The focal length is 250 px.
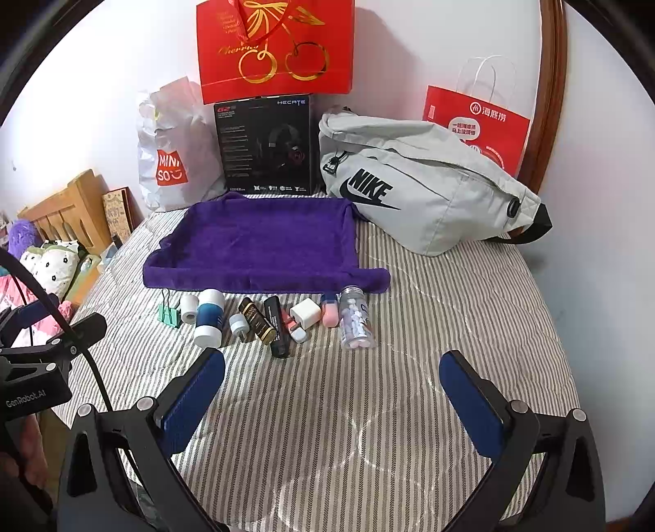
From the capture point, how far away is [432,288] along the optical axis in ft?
1.182

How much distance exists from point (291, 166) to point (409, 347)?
426 millimetres

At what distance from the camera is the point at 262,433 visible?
8.50 inches

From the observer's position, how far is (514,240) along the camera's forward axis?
41.3 cm

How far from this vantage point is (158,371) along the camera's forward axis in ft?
0.819

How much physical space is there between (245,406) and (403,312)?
0.757 ft

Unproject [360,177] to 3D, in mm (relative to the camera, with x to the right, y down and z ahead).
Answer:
(49, -180, 422)

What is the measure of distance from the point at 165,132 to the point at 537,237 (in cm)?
74.8

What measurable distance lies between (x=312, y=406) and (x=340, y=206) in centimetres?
34.5

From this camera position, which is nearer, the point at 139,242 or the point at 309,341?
the point at 309,341

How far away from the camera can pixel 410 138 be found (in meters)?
0.372

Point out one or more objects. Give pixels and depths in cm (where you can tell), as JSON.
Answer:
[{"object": "clear pill bottle", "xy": [356, 323]}, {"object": "white roll", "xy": [189, 308], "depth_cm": 29.6}, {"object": "purple towel", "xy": [262, 249], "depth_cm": 40.6}, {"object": "blue-and-white cylinder", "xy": [210, 323], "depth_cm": 27.6}, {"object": "green binder clip", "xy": [169, 314], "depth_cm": 29.8}, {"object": "white charger", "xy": [305, 315], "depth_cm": 29.6}]

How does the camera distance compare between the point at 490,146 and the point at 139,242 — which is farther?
the point at 139,242

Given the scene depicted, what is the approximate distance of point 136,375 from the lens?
9.49 inches

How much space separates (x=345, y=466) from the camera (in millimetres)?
196

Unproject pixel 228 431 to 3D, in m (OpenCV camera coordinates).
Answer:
(-0.110, 0.161, 0.213)

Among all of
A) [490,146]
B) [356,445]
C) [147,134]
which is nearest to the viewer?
[356,445]

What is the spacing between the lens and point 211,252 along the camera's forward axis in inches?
15.78
